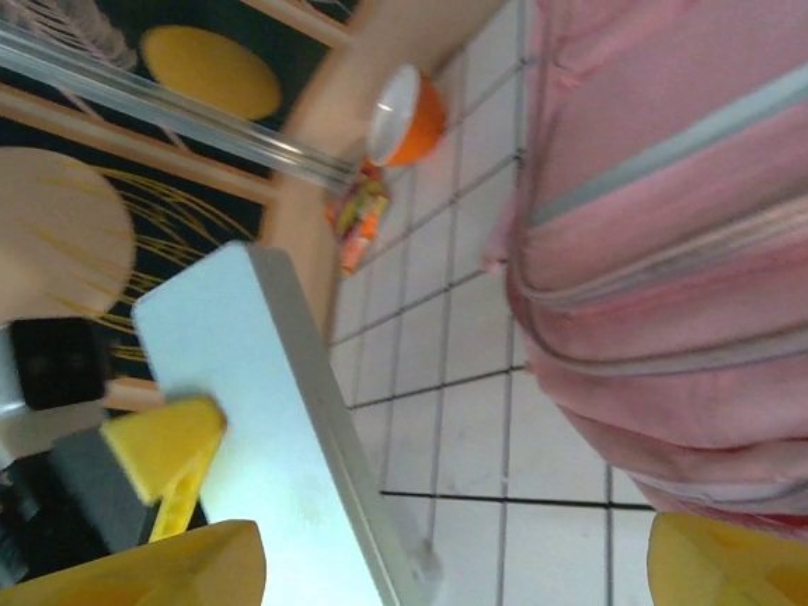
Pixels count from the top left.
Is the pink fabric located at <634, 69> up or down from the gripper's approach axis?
up
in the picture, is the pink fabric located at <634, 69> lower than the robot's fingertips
no
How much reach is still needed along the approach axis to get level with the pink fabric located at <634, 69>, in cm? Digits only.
24.9
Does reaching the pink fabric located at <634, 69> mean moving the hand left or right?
right
